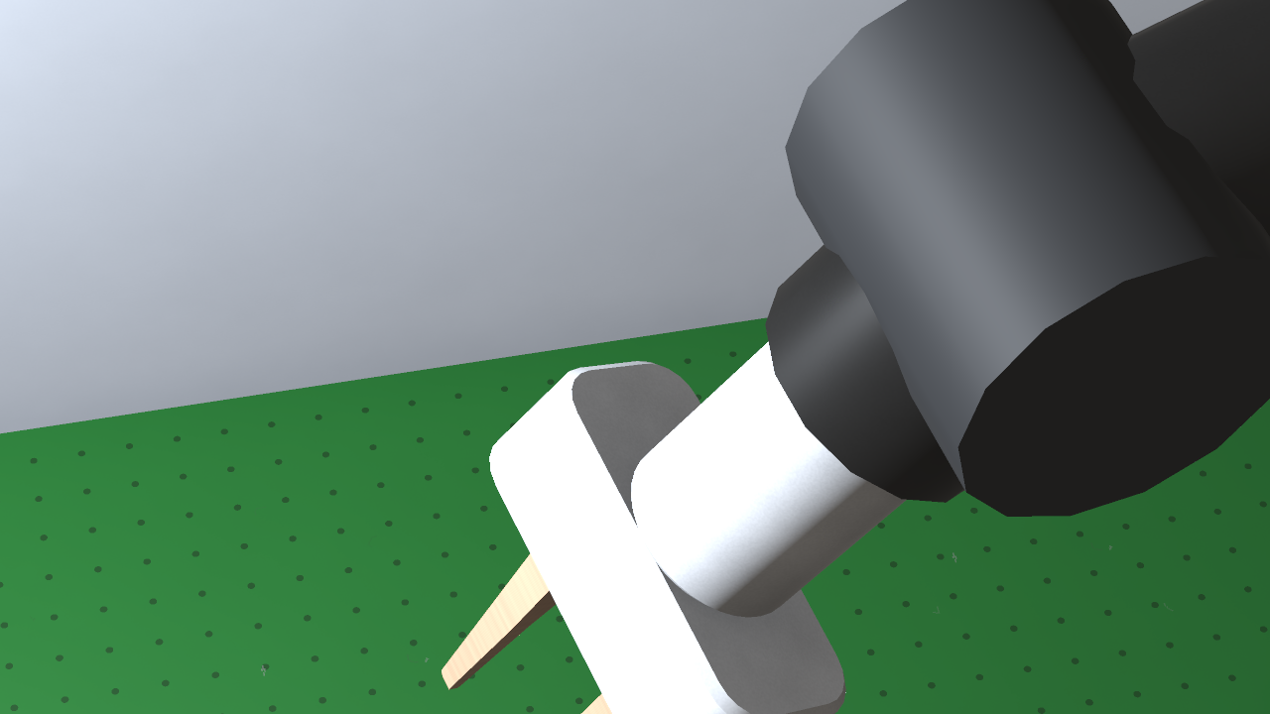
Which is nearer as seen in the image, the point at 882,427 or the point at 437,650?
the point at 882,427

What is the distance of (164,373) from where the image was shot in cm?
150.7

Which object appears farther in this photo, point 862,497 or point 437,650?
point 437,650

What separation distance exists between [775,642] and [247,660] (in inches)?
19.92

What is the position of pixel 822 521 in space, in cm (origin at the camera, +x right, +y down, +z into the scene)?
(5.2, 4.5, 94.3)

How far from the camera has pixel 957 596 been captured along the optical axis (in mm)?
1475

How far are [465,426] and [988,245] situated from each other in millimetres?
696

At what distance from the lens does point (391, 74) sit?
4.555 ft

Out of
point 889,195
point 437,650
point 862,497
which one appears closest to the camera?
point 889,195

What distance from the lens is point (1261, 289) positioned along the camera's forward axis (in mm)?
859

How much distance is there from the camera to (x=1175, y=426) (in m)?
0.894

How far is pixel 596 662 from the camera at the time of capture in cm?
98.9

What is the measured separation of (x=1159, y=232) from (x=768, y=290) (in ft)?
2.342

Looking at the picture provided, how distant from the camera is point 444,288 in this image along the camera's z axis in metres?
1.502

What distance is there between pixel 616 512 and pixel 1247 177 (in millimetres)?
212

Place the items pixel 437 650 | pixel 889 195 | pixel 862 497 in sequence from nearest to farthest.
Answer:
pixel 889 195
pixel 862 497
pixel 437 650

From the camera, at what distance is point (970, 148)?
86.5 cm

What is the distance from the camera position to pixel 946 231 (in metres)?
0.862

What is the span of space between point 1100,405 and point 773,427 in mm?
103

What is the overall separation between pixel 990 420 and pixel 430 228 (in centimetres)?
64.2

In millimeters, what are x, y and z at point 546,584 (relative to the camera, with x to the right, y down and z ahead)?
(-27, 69, 1032)

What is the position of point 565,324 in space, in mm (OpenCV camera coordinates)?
(-31, -15, 1540)
